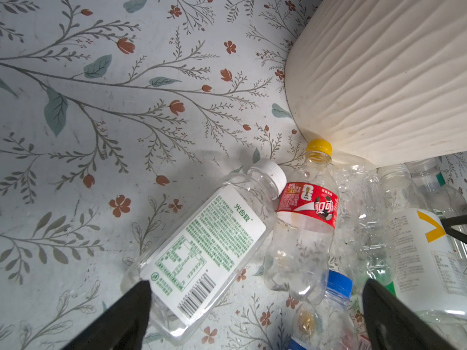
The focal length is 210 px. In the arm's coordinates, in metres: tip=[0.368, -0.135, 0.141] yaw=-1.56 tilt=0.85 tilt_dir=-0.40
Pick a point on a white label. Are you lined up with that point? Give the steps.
White label: pixel (201, 253)
Going straight down, the gripper lands at: (208, 269)
Offset right in the image: about -0.006 m
Offset up in the image: about 0.011 m
Image right, in the arm's axes = (cos(yaw), sin(yaw)) = (cos(-1.56), sin(-1.56)) = (0.011, -1.000)
Image up, in the arm's axes = (-sin(yaw), cos(yaw)) = (1.000, 0.011)
Move = offset right * image right + offset up * image up = -0.006 * (0.011, -1.000) + 0.011 * (1.000, 0.011) = (0.011, 0.006) m
New position = tip + move = (0.368, -0.135) + (0.011, 0.006) = (0.379, -0.129) m
Distance to move = sqrt(0.011^2 + 0.006^2) = 0.013 m
Lined up (within 0.02 m)? 0.013 < 0.02, so yes
